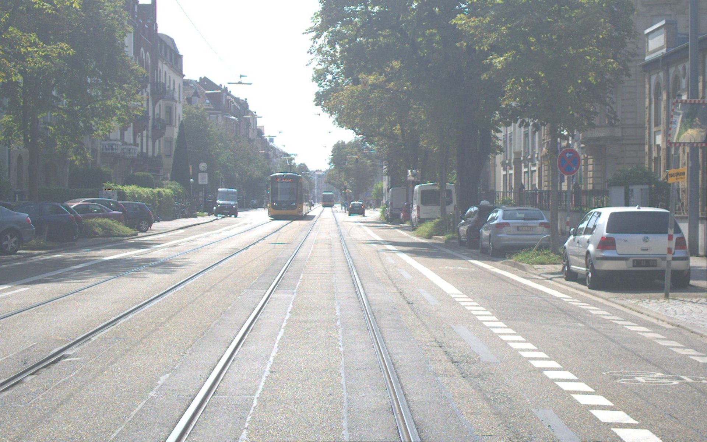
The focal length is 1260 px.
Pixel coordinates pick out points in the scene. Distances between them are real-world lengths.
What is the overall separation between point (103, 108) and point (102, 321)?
3750 centimetres

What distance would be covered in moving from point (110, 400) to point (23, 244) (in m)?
25.4

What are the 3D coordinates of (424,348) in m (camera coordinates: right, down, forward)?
(0.74, 1.33, 12.84)

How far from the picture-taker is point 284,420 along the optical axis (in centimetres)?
856

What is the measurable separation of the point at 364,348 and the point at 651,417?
4.02m

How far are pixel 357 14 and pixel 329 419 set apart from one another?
118 feet

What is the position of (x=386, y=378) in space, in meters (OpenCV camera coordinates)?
(0.29, 1.34, 10.52)

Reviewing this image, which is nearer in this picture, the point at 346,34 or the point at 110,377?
the point at 110,377

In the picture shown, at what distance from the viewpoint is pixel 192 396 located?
9475 millimetres

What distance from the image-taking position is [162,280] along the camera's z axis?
22.5 metres

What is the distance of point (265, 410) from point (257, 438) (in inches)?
42.2

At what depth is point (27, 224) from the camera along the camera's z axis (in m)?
33.9

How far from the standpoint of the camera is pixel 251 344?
513 inches

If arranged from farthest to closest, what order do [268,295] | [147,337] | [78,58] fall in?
1. [78,58]
2. [268,295]
3. [147,337]

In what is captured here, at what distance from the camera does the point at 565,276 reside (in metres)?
25.8

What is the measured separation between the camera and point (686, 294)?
2034cm

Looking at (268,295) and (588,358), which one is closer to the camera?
(588,358)

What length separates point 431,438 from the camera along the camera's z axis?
26.4 ft

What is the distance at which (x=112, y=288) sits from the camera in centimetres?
2034

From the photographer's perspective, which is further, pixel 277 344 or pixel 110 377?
pixel 277 344

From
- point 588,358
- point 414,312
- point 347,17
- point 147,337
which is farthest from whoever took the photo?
point 347,17

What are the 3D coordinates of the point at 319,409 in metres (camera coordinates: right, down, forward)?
(-0.23, 1.36, 8.94)

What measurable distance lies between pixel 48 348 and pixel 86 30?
1329 inches
